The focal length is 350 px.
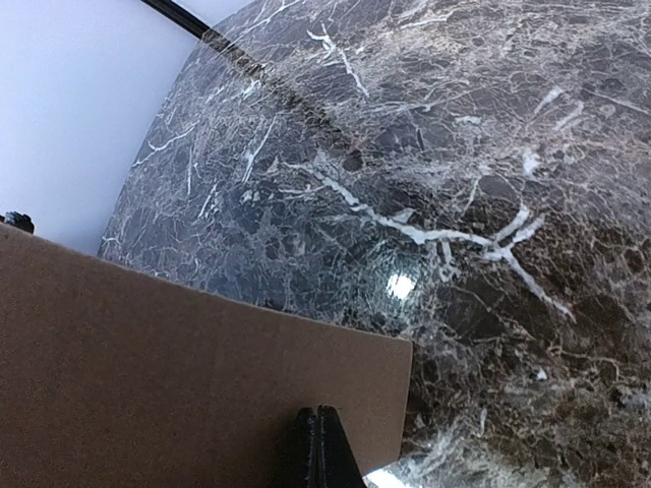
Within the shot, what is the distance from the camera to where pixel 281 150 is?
0.29m

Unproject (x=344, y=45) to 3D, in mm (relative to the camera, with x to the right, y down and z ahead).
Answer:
(26, -181, 281)

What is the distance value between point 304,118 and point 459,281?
0.19 meters

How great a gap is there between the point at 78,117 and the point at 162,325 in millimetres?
748

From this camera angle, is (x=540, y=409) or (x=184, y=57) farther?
(x=184, y=57)

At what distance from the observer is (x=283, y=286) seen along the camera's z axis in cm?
23.2

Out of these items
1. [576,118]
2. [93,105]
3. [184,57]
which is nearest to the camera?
[576,118]

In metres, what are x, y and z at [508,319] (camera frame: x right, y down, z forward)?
(0.084, 0.033, 0.134)

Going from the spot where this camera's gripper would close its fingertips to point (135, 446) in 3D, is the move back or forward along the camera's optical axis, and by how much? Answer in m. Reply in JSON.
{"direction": "back", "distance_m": 0.039}

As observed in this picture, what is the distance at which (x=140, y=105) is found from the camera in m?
0.67

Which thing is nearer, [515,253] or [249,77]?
[515,253]

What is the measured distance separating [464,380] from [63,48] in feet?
2.78

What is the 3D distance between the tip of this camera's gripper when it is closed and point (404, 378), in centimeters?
7.5

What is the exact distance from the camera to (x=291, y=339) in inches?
3.67

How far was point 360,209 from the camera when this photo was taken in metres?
0.21

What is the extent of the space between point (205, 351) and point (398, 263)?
12.9 centimetres

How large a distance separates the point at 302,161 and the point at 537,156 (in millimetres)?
169

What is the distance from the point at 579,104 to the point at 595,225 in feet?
0.22

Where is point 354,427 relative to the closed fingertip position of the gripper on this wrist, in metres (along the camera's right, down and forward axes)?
(0.014, 0.016, 0.023)

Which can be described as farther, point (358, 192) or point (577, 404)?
point (358, 192)

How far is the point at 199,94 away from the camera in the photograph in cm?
49.8

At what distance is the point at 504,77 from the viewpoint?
0.17 metres

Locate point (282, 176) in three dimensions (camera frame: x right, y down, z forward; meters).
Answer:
(-0.027, -0.054, 0.273)

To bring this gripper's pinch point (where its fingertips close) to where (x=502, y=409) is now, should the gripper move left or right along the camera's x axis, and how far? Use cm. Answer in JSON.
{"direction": "right", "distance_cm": 7.9}

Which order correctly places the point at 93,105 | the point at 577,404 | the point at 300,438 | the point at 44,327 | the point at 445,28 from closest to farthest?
the point at 44,327 → the point at 300,438 → the point at 577,404 → the point at 445,28 → the point at 93,105

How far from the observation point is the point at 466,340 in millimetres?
143

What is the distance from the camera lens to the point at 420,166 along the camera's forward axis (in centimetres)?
19.0
